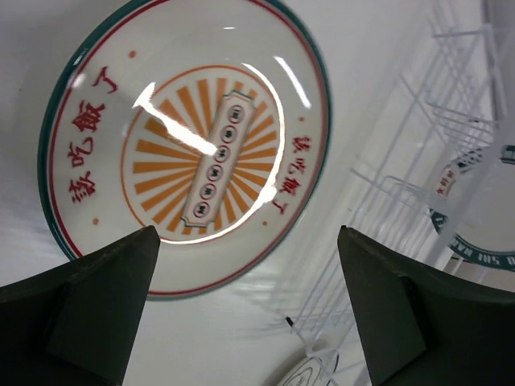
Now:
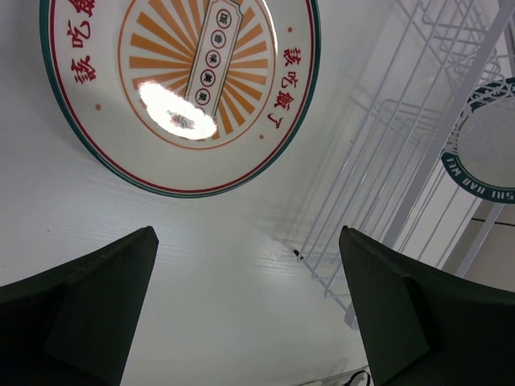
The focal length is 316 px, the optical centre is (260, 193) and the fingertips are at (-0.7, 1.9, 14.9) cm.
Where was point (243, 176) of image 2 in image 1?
[246, 265]
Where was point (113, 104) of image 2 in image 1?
[112, 214]
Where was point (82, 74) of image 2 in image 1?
[80, 192]
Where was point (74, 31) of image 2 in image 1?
[75, 151]
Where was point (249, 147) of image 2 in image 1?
[251, 234]
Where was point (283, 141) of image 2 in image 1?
[288, 227]
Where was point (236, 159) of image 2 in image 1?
[237, 247]
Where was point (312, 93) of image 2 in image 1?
[320, 179]
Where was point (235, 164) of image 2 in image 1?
[236, 253]
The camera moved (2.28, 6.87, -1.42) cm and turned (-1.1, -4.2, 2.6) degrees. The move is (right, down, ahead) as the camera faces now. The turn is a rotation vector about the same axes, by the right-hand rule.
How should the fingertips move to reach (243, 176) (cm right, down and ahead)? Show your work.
In image 1: (246, 265)
Lens distortion: small
Corrected for the turn = (246, 265) rotated by (1.1, 4.2, -2.6) degrees = (272, 259)
Parallax in y = 259 - 176 = 83 px
Pixels from centre = 259 - 193 = 66 px
Depth = (focal length * move down - pixels from centre * move ahead) / parallax = (316 * 6.87 - 66 * (-1.42)) / 83 = (2170.92 - (-93.72)) / 83 = 2264.64 / 83 = 27.3 cm
Right of the camera = (x - centre x) * depth / focal length = (243 - 260) * 27.3 / 316 = -1.5 cm
Down from the camera = (y - centre y) * depth / focal length = (176 - 193) * 27.3 / 316 = -1.5 cm
Offset = (right, down, depth) - fingertips = (-1.5, -1.5, 27.3) - (-0.7, 1.9, 14.9) = (-0.8, -3.4, 12.4) cm
Between the fingers? no
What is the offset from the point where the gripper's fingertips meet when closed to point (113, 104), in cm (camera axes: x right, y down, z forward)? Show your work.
In image 1: (112, 214)
Lens distortion: small
Corrected for the turn = (112, 214) rotated by (1.1, 4.2, -2.6) degrees = (140, 213)
Parallax in y = 213 - 104 = 109 px
Pixels from centre = 213 - 193 = 20 px
Depth = (focal length * move down - pixels from centre * move ahead) / parallax = (316 * 6.87 - 20 * (-1.42)) / 109 = (2170.92 - (-28.4)) / 109 = 2199.32 / 109 = 20.2 cm
Right of the camera = (x - centre x) * depth / focal length = (113 - 260) * 20.2 / 316 = -9.4 cm
Down from the camera = (y - centre y) * depth / focal length = (104 - 193) * 20.2 / 316 = -5.7 cm
Offset = (right, down, depth) - fingertips = (-9.4, -5.7, 20.2) - (-0.7, 1.9, 14.9) = (-8.7, -7.6, 5.3) cm
Between the fingers? no
